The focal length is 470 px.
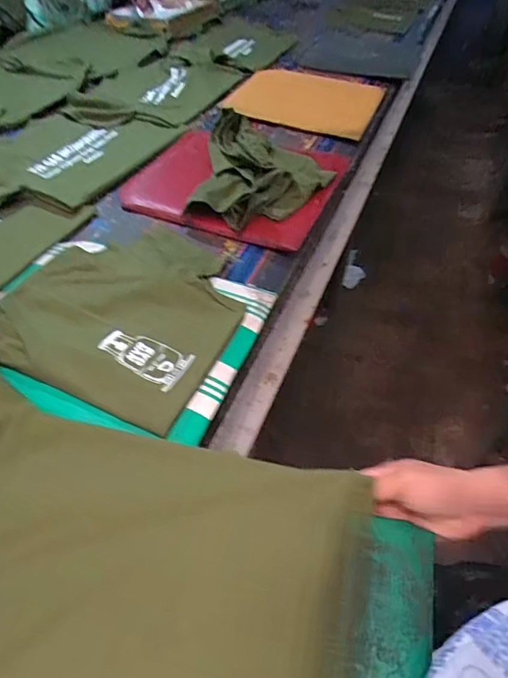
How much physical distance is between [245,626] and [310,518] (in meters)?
0.115

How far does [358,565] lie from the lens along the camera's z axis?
0.449 meters

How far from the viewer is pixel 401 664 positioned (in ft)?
1.290

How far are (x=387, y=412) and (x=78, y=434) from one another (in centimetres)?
144.1

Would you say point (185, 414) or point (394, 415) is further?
point (394, 415)

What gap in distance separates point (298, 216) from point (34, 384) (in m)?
0.597

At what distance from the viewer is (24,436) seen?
0.557 metres

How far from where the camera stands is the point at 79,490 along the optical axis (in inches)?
20.30

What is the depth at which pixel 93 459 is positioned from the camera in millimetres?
535

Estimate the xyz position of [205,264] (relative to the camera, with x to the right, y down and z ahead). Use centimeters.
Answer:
(-8.7, -13.3, 85.0)

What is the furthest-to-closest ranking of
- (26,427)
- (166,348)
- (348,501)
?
(166,348) > (26,427) > (348,501)

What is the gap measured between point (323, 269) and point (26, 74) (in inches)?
54.34

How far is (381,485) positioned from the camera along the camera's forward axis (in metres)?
0.481

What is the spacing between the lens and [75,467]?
0.531 metres

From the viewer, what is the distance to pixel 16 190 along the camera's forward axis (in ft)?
3.120

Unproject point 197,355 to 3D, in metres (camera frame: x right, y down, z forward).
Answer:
(-0.082, 0.024, 0.684)

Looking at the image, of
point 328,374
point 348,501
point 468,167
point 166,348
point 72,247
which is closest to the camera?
point 348,501

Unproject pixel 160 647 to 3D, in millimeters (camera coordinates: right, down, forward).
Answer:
(-82, 269, 414)

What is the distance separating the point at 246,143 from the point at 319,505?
0.841 metres

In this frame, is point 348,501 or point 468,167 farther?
point 468,167

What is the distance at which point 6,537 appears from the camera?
48.7 centimetres

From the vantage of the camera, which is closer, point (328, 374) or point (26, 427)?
point (26, 427)

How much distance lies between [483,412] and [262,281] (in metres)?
1.264
